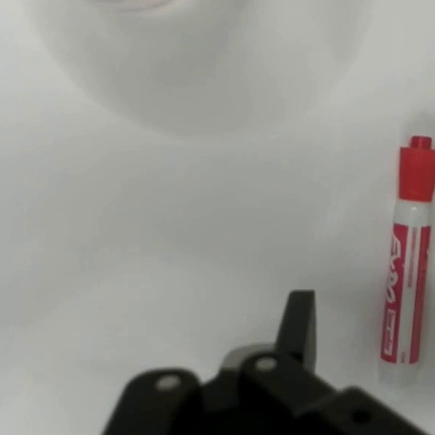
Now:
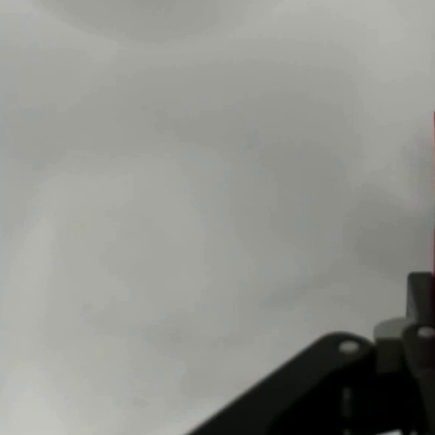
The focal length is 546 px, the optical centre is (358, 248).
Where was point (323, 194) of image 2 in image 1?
[375, 261]
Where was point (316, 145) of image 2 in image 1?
[367, 217]
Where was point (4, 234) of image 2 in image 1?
[87, 320]
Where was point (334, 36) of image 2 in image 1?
[378, 121]
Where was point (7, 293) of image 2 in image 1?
[89, 376]
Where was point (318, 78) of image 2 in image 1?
[366, 159]
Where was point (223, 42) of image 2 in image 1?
[282, 134]
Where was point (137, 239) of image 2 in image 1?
[208, 315]
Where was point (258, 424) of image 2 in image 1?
on the gripper
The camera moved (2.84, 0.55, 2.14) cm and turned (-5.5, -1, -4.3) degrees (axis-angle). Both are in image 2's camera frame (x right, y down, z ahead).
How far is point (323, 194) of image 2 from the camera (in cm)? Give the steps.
Match in image 1: (375, 261)
Lens distortion: small
With the camera's turn undone = (375, 261) rotated by (5.5, 1, 4.3) degrees = (386, 210)
Disparity in x = 386 - 323 = 63 px
Pixels from centre = 386 - 358 = 28 px
Depth = (focal length * move right - pixels from centre * move ahead) / disparity = (546 * 2.84 - 28 * 2.14) / 63 = (1550.64 - 59.92) / 63 = 1490.72 / 63 = 23.7 cm
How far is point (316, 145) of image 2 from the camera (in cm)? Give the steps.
Match in image 1: (367, 217)
Lens distortion: small
With the camera's turn undone = (367, 217) rotated by (5.5, 1, 4.3) degrees = (381, 165)
Disparity in x = 381 - 316 = 65 px
Pixels from centre = 381 - 358 = 23 px
Depth = (focal length * move right - pixels from centre * move ahead) / disparity = (546 * 2.84 - 23 * 2.14) / 65 = (1550.64 - 49.22) / 65 = 1501.42 / 65 = 23.1 cm
